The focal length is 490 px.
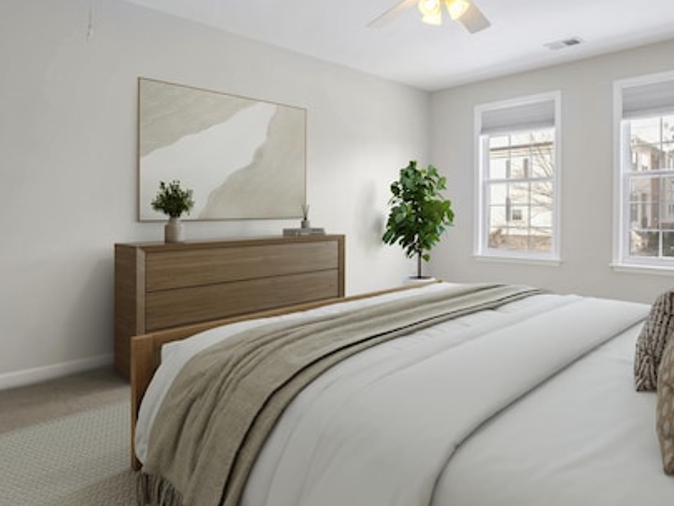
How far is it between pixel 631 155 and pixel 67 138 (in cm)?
470

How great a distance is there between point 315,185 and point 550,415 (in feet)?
12.3

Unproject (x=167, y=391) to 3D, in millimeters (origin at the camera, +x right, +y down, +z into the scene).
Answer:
(-591, 476, 1727)

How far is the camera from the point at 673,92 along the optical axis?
4253 millimetres

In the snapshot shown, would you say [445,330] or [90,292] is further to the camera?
[90,292]

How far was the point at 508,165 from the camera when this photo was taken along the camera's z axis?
5420 mm

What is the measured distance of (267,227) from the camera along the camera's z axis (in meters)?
4.45

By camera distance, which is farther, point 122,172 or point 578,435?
point 122,172

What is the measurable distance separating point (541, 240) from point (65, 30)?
466 centimetres

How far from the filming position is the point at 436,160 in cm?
593

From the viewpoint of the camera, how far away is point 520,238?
538 centimetres

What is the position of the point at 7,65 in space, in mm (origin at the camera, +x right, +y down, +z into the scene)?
(-2060, -1171, 2903)

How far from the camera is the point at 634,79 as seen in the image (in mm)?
4378

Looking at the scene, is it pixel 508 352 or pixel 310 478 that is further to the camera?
pixel 508 352

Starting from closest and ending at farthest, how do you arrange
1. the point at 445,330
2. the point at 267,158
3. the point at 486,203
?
the point at 445,330
the point at 267,158
the point at 486,203

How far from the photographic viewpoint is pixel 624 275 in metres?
4.57

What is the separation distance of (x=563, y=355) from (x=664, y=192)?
3559 millimetres

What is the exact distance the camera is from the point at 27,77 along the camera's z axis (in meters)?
2.99

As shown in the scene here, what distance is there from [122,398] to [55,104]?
1.95 m

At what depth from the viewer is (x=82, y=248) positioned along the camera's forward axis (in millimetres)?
3339

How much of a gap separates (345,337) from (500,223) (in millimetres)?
4177

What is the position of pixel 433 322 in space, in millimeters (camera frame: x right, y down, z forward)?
(403, 284, 2128)

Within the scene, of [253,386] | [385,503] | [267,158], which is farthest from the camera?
[267,158]
